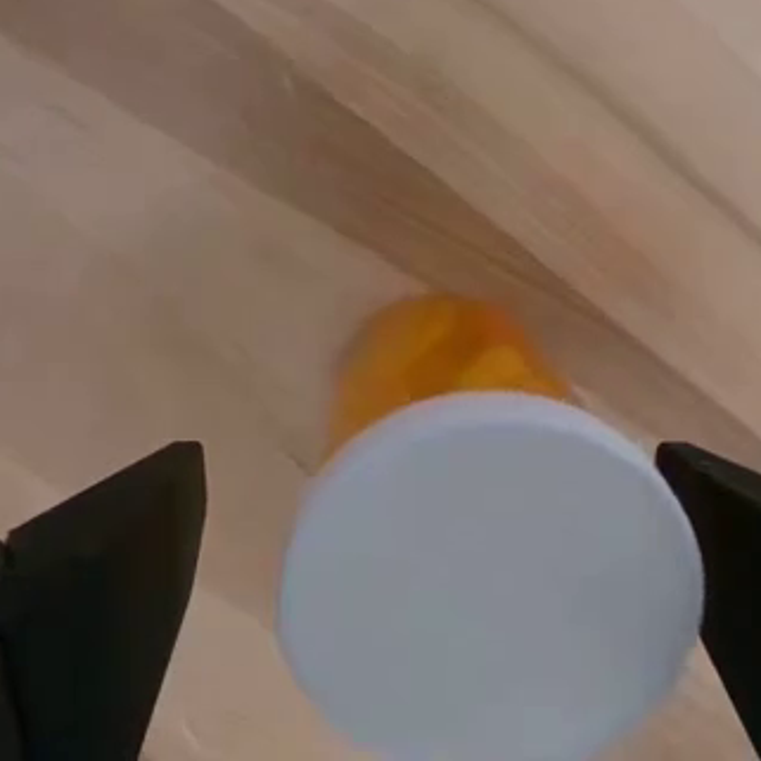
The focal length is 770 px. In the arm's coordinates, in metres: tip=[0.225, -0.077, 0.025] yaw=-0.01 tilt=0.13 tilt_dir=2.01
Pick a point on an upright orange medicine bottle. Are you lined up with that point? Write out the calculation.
Upright orange medicine bottle: pixel (480, 536)
Where the gripper would land: (440, 468)
Gap right in the image ≈ 0.003 m
Gap up in the image ≈ 0.006 m, after correcting for the viewing angle (in raw pixels, the point is below the landing spot)
Image right, in the arm's axes = (cos(yaw), sin(yaw)) = (cos(-0.01), sin(-0.01)) = (1.000, -0.010)
Image up, in the arm's axes = (-sin(yaw), cos(yaw)) = (0.010, 1.000)
Move = gap right × image right + gap up × image up = 0.003 × (1.000, -0.010) + 0.006 × (0.010, 1.000) = (0.003, 0.006) m
New position = tip + move = (0.225, -0.077) + (0.003, 0.006) = (0.228, -0.071) m
Length of the move = √(0.003² + 0.006²) = 0.007 m
Lined up (within 0.02 m)? 0.007 < 0.02, so yes
